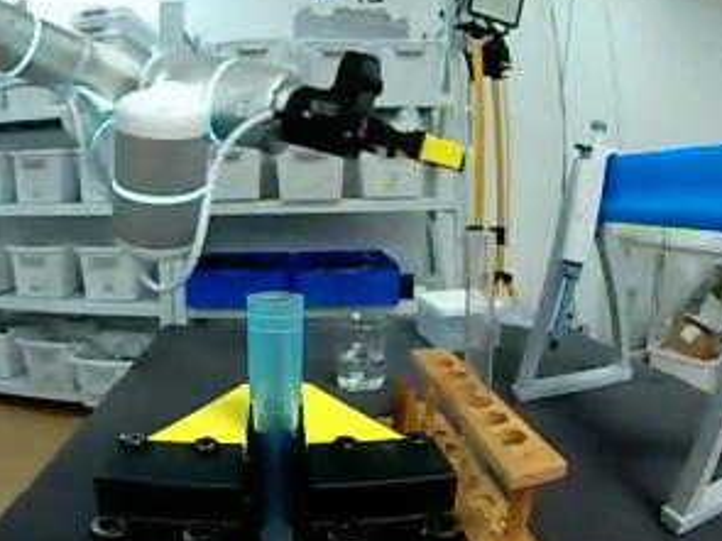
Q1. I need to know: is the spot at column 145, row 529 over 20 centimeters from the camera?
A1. No.

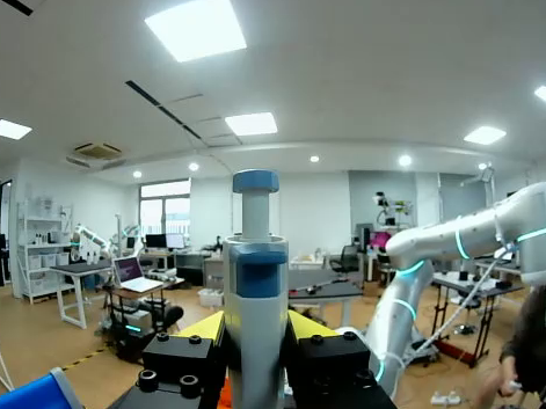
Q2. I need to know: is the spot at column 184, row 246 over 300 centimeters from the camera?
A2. Yes.

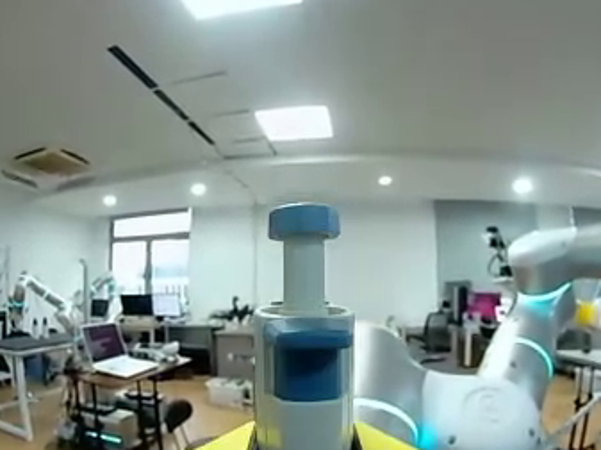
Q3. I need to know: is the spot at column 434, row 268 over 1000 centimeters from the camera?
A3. No.

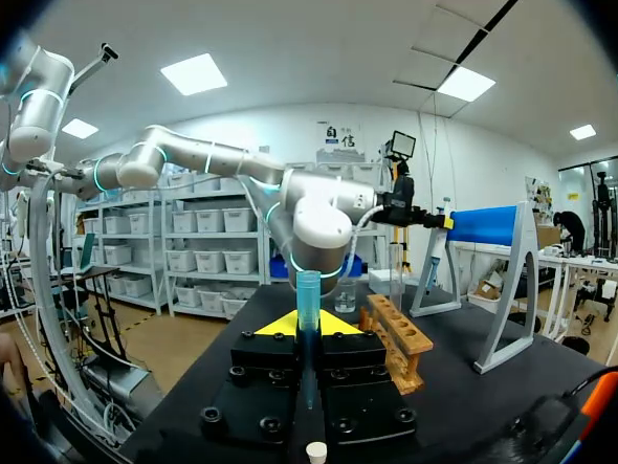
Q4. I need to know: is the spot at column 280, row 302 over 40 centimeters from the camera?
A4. Yes.

